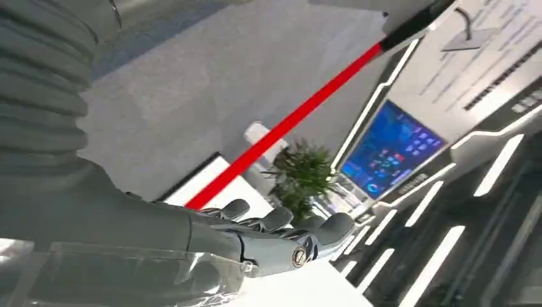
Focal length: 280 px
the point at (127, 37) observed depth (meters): 1.3
